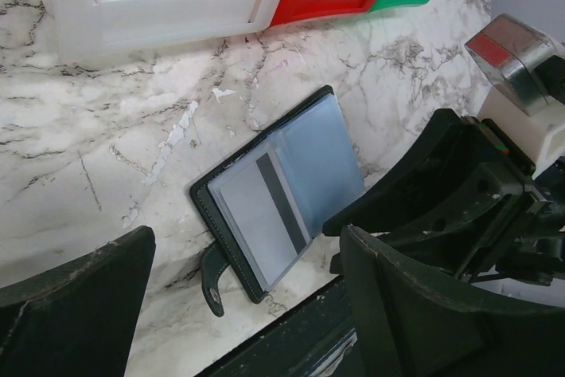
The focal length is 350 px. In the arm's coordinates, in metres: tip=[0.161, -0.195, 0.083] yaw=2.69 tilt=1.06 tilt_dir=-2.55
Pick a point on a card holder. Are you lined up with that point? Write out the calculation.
Card holder: at (267, 197)
Going straight down, the gripper lands at: (167, 219)
Error right in the image ≈ 0.073 m
Error up in the image ≈ 0.011 m
Image right, in the arm's axes = (cos(yaw), sin(yaw)) = (cos(2.69), sin(2.69)) = (-0.900, 0.436)
Image up, in the arm's axes = (-sin(yaw), cos(yaw)) = (-0.436, -0.900)
Move = error right · image right + error up · image up = 0.073 · (-0.900, 0.436) + 0.011 · (-0.436, -0.900) = (-0.070, 0.022) m
Target = tip + move = (0.161, -0.195) + (-0.070, 0.022) = (0.091, -0.173) m
Distance to move = √((-0.070)² + 0.022²) = 0.073 m
Lined up (within 0.02 m)? 0.073 ≥ 0.02, so no
